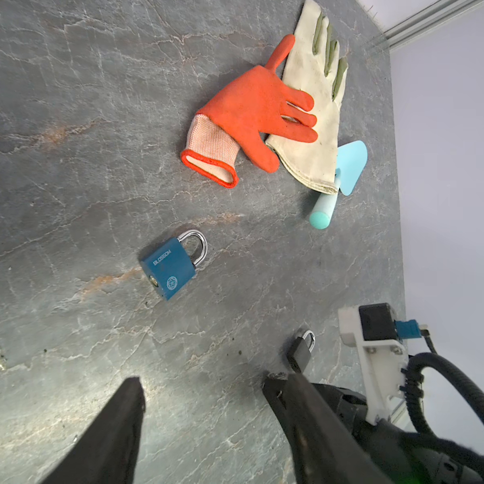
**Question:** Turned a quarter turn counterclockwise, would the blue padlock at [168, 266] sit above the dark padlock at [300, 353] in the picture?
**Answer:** no

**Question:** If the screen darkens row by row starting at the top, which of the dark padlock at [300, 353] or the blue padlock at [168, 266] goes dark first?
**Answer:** the blue padlock

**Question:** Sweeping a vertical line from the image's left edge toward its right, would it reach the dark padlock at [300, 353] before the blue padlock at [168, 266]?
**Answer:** no

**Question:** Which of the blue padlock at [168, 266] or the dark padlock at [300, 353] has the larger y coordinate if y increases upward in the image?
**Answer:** the blue padlock

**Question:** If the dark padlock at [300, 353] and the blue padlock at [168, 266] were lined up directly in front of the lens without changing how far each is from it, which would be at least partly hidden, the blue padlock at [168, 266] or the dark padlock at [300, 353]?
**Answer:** the dark padlock

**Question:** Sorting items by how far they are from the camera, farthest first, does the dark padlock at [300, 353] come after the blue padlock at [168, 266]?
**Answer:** no

